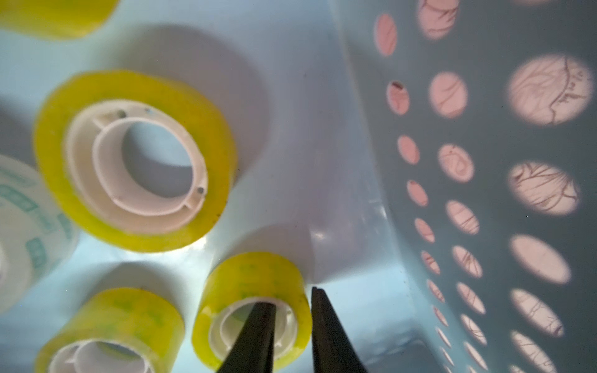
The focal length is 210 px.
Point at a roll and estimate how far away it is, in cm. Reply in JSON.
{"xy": [90, 112], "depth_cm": 5.4}
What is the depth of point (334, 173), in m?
0.08
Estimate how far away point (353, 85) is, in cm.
7.4
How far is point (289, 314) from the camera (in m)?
0.08
